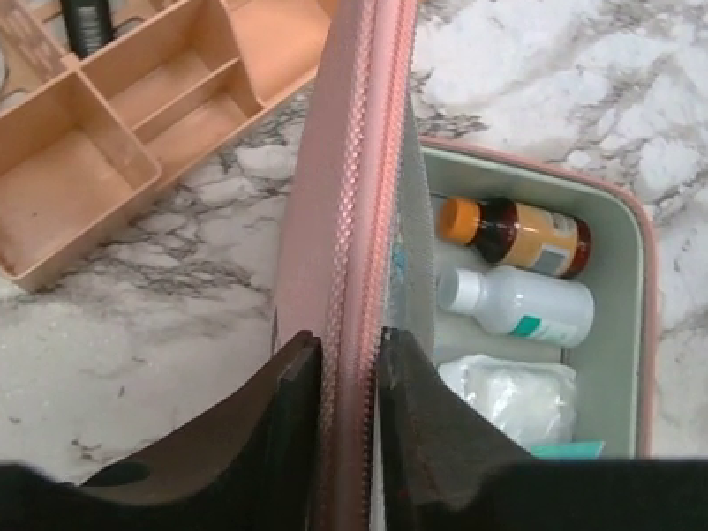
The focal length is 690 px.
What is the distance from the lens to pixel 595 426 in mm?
448

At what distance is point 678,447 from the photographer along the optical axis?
531 millimetres

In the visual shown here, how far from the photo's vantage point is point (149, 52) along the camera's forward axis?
372 mm

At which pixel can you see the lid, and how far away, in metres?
[362,90], 0.132 metres

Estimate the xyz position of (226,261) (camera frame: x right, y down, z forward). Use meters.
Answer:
(-0.077, -0.002, 0.426)

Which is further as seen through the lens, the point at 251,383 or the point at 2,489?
the point at 251,383

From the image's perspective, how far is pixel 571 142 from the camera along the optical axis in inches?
20.67

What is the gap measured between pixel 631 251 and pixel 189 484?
42.3cm

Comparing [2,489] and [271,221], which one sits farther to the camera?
[271,221]

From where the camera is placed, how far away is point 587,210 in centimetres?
45.3

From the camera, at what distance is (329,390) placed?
0.124 metres

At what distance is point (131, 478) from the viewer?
7.2cm

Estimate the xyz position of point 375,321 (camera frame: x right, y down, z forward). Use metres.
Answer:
(0.004, 0.010, 0.125)

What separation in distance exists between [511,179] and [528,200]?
0.038 metres

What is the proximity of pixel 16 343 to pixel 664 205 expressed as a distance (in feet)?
1.564

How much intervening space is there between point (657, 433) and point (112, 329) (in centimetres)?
40.4

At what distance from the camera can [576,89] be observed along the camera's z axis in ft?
1.747

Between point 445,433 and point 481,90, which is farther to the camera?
point 481,90
